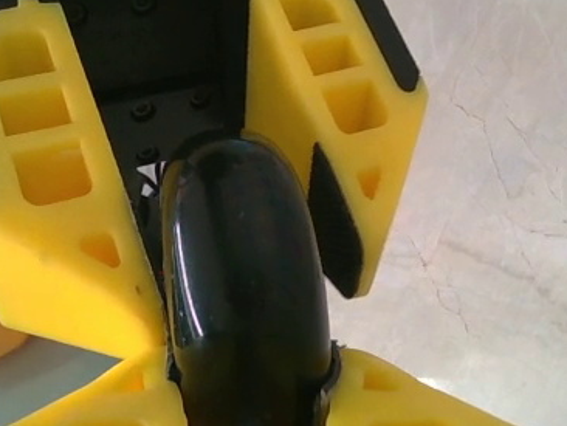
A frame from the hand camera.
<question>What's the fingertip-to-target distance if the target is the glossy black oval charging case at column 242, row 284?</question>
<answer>29 millimeters</answer>
